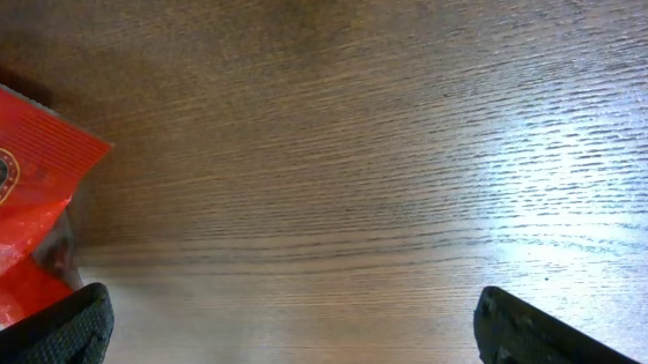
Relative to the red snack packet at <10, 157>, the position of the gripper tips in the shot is lower.
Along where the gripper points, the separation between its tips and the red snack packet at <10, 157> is 6.6 centimetres.
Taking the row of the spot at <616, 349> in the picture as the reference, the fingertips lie above it.
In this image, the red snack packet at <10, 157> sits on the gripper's left.
